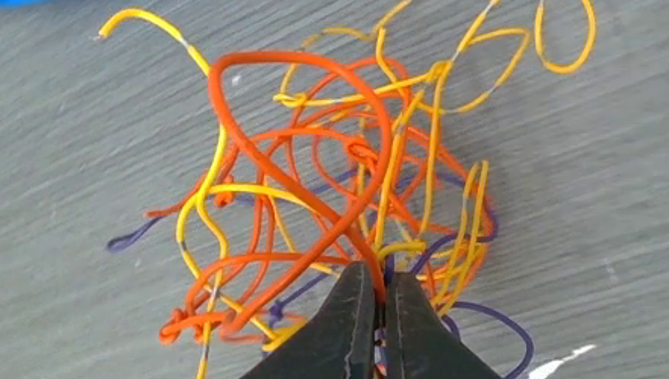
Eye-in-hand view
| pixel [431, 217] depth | 236 mm |
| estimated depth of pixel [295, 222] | 261 mm |
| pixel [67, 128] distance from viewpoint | 313 mm |
